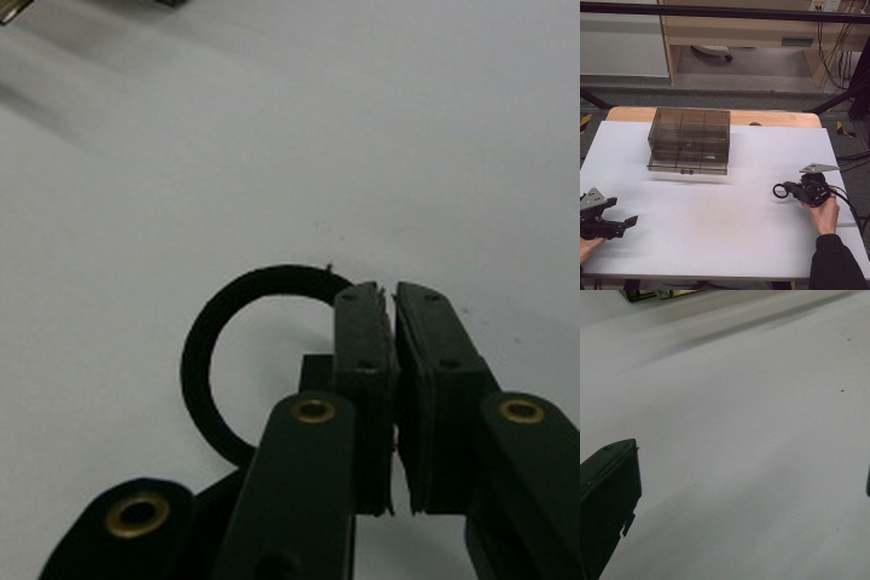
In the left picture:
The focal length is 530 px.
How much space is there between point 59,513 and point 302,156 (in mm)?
123

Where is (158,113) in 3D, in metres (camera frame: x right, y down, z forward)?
(-0.048, -0.066, 0.201)

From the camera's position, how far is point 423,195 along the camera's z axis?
0.519ft

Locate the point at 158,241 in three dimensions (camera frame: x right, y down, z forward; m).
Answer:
(-0.040, -0.015, 0.169)

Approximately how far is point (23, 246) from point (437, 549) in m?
0.15

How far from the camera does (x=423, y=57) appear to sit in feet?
0.62

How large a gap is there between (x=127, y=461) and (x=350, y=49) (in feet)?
0.53

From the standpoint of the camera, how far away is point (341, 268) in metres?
0.15

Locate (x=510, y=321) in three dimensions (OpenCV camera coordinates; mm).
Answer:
(58, 8, 133)

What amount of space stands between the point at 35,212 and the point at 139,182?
3.6 cm

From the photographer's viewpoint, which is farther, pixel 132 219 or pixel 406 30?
pixel 406 30

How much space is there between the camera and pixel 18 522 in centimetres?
13.3

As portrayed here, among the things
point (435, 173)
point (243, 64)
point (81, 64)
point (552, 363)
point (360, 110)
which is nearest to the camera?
point (552, 363)

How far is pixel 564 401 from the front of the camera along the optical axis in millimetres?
120

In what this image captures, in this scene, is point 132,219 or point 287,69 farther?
point 287,69

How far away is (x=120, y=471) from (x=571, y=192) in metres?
0.15

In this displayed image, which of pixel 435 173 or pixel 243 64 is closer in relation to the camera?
pixel 435 173

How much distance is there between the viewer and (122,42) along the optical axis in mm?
229

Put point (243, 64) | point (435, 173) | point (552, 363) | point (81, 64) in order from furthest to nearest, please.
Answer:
point (81, 64) → point (243, 64) → point (435, 173) → point (552, 363)

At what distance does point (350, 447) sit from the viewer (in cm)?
6.0

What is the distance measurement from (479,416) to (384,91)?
0.15 meters

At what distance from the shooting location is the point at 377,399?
0.235ft

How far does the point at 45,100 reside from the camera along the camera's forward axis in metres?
0.22
